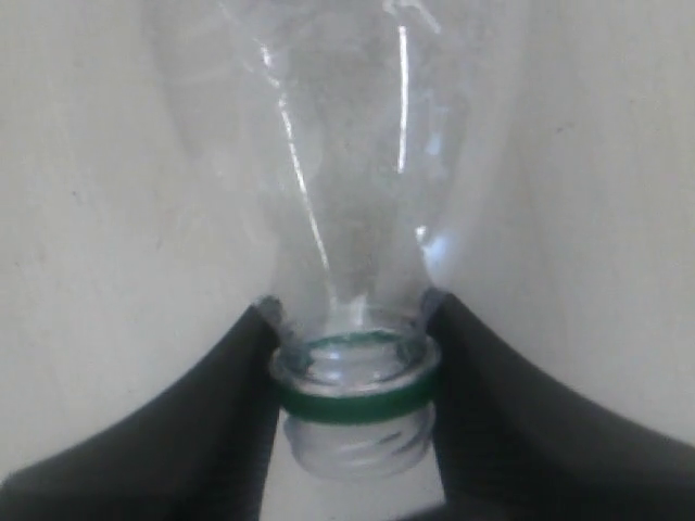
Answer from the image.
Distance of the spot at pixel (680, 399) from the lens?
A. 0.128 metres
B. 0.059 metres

A.

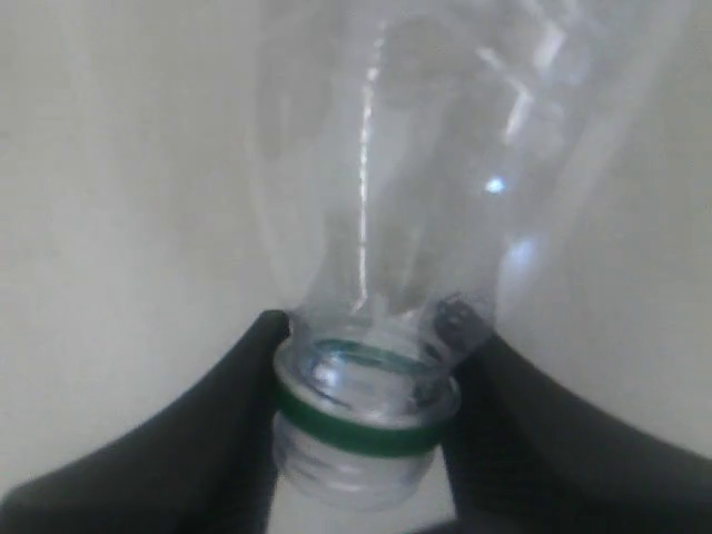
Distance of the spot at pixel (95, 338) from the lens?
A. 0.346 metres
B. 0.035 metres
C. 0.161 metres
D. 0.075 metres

C.

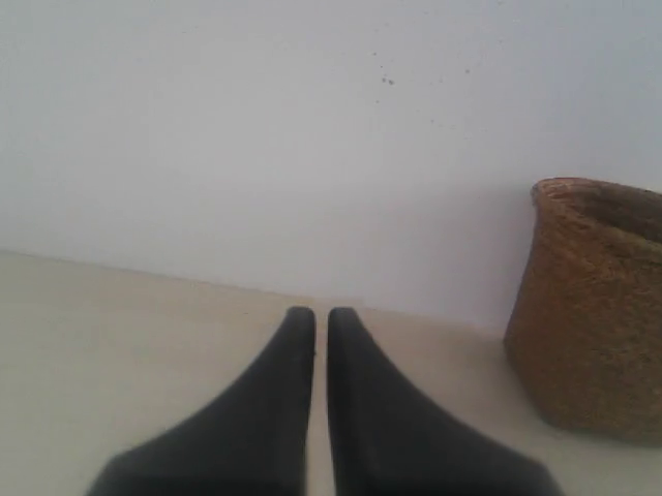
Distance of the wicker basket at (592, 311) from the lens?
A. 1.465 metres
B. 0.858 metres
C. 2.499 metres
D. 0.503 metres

D.

